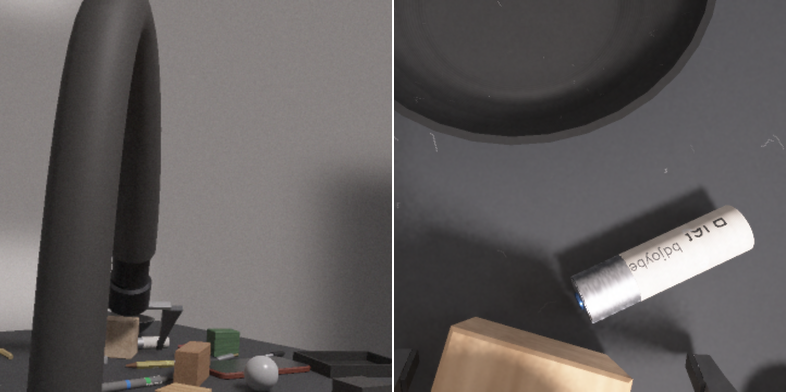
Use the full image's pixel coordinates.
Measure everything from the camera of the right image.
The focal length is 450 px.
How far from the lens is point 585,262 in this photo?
178mm

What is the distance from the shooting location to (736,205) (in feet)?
0.620

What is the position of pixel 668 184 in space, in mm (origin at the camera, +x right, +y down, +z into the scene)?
(31, -5, 188)

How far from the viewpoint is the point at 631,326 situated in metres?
0.175

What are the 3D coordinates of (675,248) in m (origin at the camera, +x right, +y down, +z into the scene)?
(0.030, 0.019, 0.164)

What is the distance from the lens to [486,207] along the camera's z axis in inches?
7.00

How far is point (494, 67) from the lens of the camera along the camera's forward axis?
18.6 cm

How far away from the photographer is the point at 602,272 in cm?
16.1

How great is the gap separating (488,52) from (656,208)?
0.095 meters

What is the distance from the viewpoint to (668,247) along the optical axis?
0.165 metres

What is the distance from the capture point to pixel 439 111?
0.162m

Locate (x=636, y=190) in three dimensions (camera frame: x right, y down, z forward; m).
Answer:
(0.018, -0.002, 0.186)

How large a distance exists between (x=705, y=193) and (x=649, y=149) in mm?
28

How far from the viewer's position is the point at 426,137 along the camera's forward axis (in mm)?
181
